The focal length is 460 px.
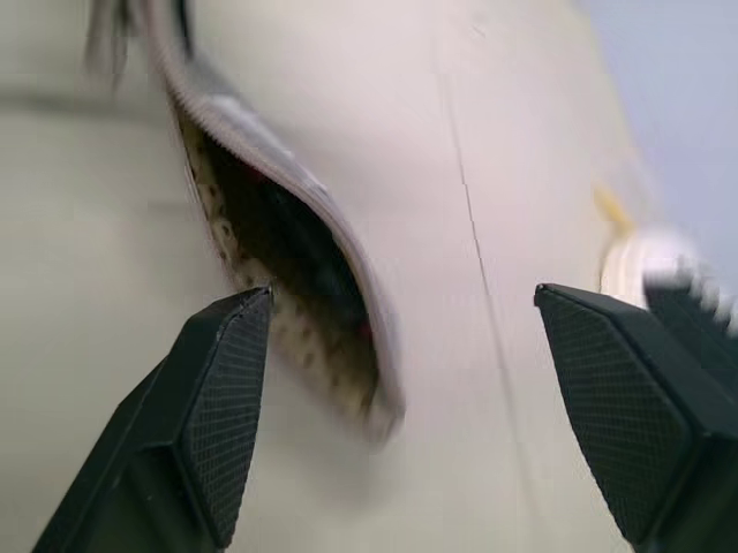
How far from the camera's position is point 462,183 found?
1.200 ft

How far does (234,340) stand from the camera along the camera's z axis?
0.08 metres

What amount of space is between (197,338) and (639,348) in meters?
0.07

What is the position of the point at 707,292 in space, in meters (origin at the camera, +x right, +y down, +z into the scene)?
(0.285, 0.013, 0.374)

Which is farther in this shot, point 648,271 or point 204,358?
point 648,271

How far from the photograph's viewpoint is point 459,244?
32.9 centimetres

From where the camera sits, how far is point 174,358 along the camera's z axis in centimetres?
6.9

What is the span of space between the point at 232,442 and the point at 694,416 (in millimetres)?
66

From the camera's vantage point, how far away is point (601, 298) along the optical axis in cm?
8.4

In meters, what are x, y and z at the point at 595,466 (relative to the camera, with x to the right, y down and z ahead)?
(0.040, 0.033, 0.079)

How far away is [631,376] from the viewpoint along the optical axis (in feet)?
0.22

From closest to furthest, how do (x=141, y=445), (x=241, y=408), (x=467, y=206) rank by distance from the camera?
(x=141, y=445), (x=241, y=408), (x=467, y=206)

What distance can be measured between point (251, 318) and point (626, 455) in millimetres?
67

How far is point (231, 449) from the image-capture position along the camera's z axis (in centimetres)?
7.3

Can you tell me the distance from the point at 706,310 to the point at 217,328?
416 mm

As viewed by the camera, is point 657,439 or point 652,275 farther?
point 652,275

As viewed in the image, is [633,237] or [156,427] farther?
[633,237]

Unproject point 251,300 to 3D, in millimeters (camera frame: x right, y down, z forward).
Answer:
(-22, 5, 89)

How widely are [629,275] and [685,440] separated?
15.59 inches

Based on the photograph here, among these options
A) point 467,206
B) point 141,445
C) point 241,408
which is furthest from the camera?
point 467,206

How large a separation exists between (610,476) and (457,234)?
268 millimetres

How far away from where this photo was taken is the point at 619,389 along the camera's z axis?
7.0cm

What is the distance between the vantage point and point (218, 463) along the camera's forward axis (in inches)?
2.66
